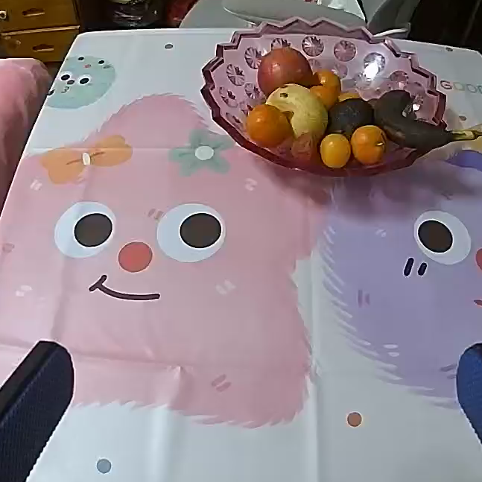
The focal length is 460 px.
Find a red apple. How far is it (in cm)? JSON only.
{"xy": [281, 66], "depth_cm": 51.1}
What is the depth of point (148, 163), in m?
0.508
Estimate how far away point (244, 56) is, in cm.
54.6
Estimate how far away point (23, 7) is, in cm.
130.8
